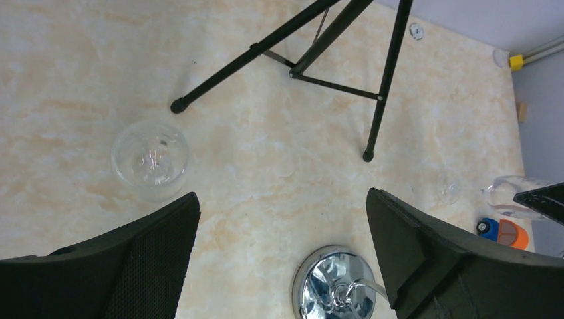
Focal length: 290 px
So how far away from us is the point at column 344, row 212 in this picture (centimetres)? approximately 49.9 centimetres
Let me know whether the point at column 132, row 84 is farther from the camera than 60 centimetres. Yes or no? no
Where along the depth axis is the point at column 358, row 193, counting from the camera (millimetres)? approximately 516 millimetres
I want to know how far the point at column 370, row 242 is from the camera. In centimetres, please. approximately 50.9 centimetres
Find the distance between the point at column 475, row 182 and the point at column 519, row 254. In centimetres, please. approximately 68.5 centimetres
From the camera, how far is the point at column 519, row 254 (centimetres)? approximately 6.5 centimetres
